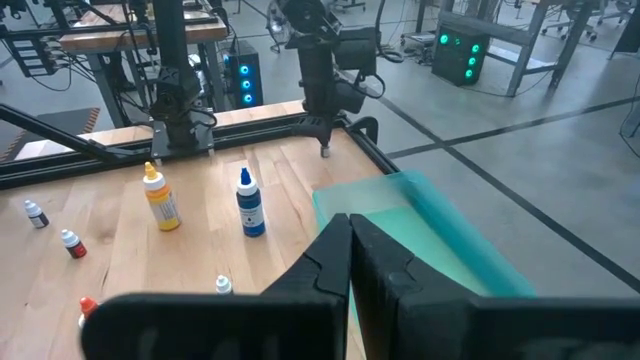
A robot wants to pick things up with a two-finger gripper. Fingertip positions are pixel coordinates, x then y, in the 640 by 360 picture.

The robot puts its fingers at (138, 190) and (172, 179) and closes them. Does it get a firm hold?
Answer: Yes

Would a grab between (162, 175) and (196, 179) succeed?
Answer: No

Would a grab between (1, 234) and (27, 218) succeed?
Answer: No

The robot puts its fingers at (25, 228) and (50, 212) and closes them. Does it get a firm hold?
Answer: Yes

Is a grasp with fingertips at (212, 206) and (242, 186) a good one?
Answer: No

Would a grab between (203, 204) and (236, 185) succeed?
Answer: No

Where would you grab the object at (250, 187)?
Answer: [[233, 192], [261, 185]]

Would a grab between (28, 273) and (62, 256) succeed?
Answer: No

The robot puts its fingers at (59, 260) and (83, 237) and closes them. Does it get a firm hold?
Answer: Yes

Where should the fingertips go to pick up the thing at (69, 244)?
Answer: [[61, 256], [90, 241]]

